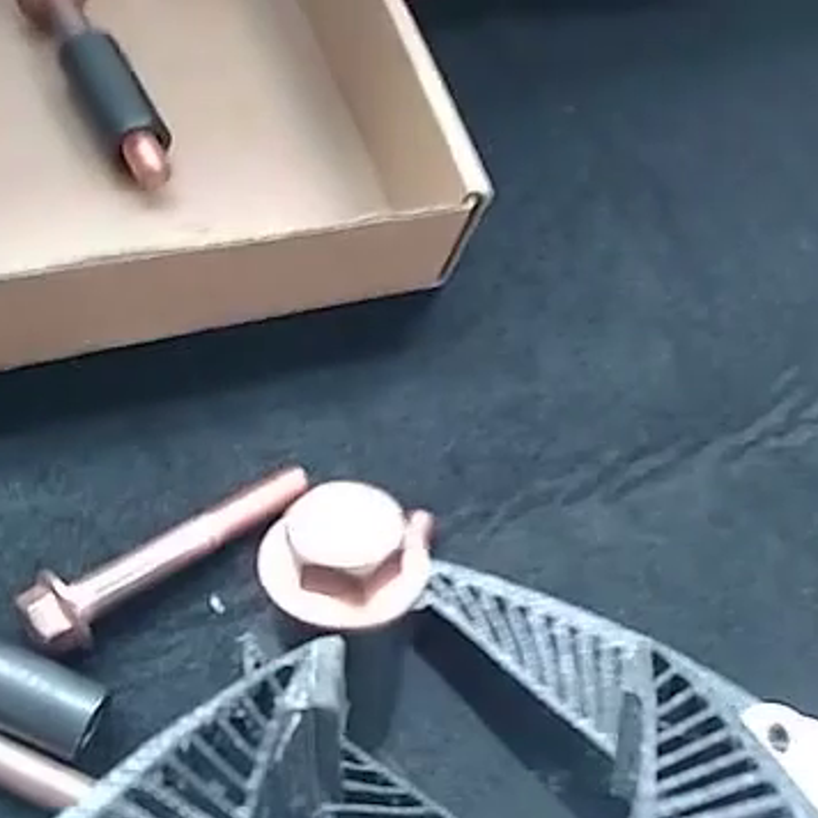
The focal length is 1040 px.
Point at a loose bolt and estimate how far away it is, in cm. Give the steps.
Pixel: (164, 559)
Edge pixels: (28, 625), (308, 485)
Span in pixels = sqrt((308 - 28)**2 + (625 - 485)**2) = 313 px
Physical span ~ 7.6 cm
Distance = focal length * physical span / span in pixels = 1040 * 7.6 / 313 = 25.3 cm
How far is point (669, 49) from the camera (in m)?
0.378
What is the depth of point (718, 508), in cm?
30.7
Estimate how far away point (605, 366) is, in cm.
31.3
